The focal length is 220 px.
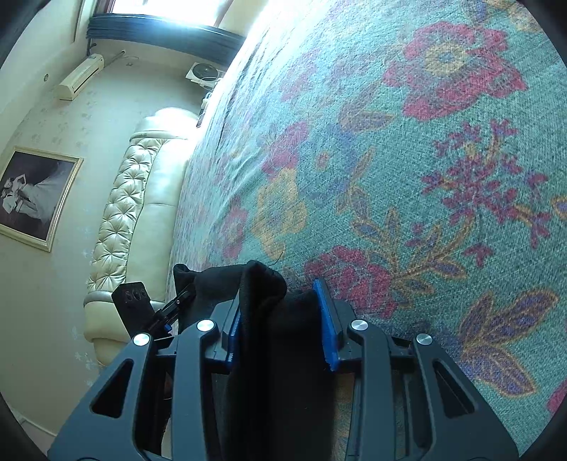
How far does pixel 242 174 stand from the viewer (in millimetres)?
261

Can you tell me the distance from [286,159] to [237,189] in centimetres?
10.8

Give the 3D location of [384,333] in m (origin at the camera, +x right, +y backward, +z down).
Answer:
(0.038, -0.069, 0.038)

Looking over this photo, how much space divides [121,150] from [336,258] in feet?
7.308

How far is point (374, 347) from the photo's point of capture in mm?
63

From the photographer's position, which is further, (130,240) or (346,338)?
(130,240)

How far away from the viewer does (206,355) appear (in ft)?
0.213

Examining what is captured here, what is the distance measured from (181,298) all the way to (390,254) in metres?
0.290

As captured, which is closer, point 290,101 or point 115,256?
point 290,101

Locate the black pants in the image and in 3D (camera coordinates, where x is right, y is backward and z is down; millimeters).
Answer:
(269, 283), at (-9, -124, 31)

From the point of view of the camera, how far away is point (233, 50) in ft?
6.635

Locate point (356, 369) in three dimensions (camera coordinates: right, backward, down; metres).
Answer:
(0.026, -0.062, 0.049)

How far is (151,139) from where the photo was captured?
1.425m

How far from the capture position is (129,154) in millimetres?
1350

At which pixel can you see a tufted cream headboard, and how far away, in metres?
(124, 212), 1.179 metres

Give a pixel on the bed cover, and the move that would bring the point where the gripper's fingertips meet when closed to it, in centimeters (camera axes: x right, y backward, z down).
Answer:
(425,177), offset (5.4, 6.0, -5.7)

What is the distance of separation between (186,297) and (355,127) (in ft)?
0.965

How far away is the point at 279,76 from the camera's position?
236 mm

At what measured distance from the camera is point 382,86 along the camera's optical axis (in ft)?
0.298

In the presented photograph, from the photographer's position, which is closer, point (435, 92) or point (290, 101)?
point (435, 92)
